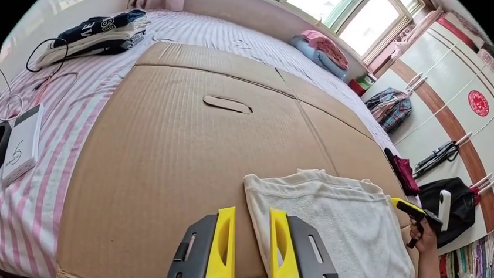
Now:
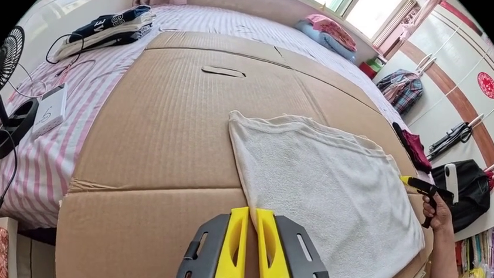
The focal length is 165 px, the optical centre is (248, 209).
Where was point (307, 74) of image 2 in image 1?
[310, 104]
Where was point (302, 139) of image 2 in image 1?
[319, 202]
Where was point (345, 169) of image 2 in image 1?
[355, 227]
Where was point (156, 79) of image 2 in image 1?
[149, 113]
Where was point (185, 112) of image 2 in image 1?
[190, 172]
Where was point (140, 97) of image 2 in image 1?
[129, 141]
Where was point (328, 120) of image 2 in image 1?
[336, 165]
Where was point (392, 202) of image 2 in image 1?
[390, 248]
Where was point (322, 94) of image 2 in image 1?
[326, 129]
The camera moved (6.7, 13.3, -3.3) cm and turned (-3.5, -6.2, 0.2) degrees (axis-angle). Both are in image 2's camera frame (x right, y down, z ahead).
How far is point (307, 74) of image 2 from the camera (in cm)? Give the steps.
Same point in image 1: (310, 104)
Lens distortion: too large to triangulate
Depth ≈ 63.0 cm
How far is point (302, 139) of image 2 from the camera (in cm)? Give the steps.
Same point in image 1: (319, 202)
Lens distortion: too large to triangulate
Depth ≈ 36.9 cm
